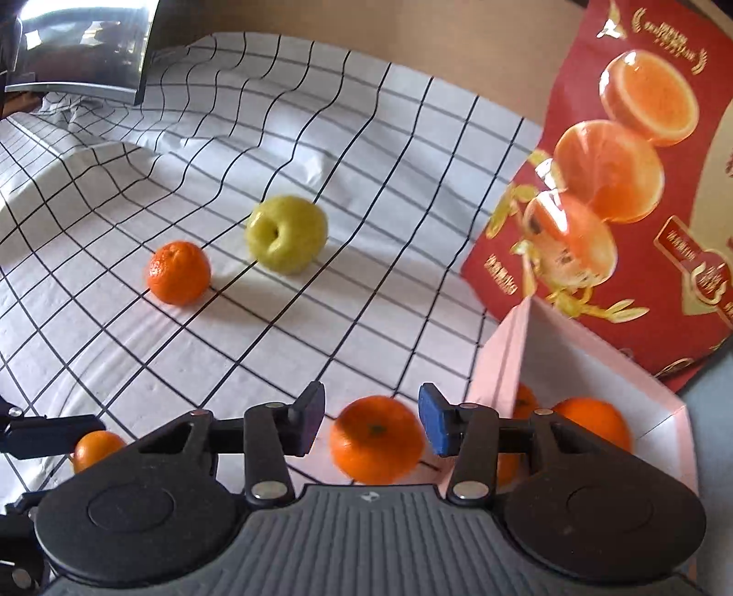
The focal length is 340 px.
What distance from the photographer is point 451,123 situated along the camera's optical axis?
11.39 inches

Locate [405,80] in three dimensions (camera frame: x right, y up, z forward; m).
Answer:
(0.035, 0.226, 0.280)

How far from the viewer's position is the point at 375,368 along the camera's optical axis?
0.23m

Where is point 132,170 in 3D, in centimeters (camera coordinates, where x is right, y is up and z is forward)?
(-26.1, 15.3, 28.7)

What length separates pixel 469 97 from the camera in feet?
0.88

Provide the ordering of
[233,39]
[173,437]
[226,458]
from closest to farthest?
1. [173,437]
2. [226,458]
3. [233,39]

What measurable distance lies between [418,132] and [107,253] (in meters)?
0.31

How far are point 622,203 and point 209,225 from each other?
1.098 feet

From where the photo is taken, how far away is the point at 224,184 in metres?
0.30

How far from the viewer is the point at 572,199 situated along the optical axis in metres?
0.21

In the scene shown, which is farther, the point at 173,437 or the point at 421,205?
the point at 421,205

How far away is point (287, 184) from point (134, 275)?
157 millimetres

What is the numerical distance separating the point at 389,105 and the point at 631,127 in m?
0.23

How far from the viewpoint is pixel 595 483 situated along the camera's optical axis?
50mm

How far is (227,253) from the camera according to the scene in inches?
10.24

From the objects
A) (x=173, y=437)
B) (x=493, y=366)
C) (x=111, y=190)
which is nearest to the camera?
(x=173, y=437)

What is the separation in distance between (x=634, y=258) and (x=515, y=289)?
108 millimetres

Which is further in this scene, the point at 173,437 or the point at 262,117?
the point at 262,117

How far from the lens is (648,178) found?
0.16 meters

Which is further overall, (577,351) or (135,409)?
(577,351)

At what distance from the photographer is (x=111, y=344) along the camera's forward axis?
176mm

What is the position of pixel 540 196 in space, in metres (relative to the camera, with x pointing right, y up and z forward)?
(0.133, 0.088, 0.233)

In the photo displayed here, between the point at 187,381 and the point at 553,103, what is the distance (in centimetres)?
31.8
